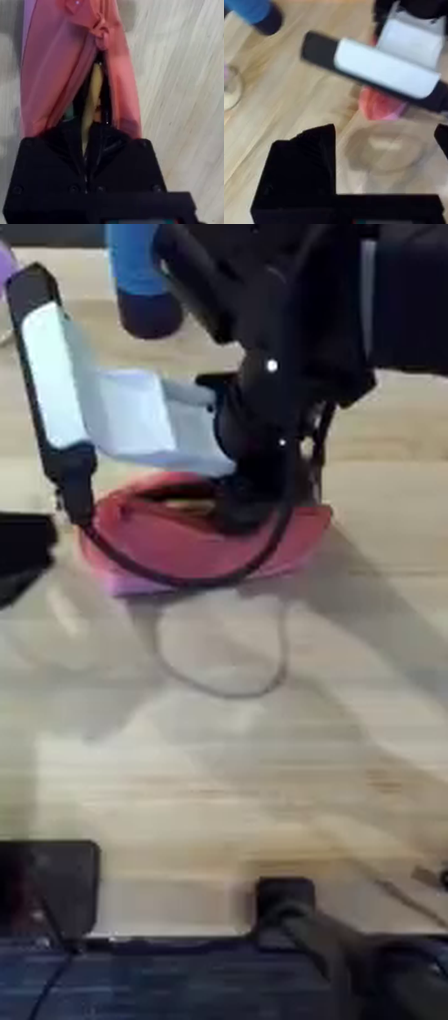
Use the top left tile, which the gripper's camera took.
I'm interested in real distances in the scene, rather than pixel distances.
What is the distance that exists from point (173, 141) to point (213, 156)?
7.8cm

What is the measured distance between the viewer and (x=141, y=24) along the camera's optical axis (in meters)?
0.236

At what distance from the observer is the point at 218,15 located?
258mm

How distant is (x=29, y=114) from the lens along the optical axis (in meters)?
0.172

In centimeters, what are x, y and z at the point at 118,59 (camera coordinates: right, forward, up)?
(0.4, 16.9, 3.9)

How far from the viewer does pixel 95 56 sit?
16.6 cm

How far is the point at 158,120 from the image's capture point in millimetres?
295

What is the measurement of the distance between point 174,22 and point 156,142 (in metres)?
0.148

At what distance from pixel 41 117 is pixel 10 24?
0.099 m

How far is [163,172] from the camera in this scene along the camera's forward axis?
33.7 cm

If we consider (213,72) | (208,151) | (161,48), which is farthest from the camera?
(208,151)

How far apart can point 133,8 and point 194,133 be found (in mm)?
184

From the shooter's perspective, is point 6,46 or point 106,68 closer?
point 106,68

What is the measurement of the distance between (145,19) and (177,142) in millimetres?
169

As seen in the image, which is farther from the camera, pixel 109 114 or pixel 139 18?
pixel 139 18

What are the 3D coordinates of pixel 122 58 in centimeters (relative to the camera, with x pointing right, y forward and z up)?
(0.8, 17.1, 4.0)

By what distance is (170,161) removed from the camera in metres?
0.332

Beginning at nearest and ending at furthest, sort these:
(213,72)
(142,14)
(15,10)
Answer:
(15,10), (142,14), (213,72)

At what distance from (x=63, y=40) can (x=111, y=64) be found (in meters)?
0.040

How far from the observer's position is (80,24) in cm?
16.0

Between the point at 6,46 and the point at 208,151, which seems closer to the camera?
the point at 6,46

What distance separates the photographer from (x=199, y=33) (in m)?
0.260

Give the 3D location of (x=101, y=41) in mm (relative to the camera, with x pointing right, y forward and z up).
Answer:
(-8, 162, 50)
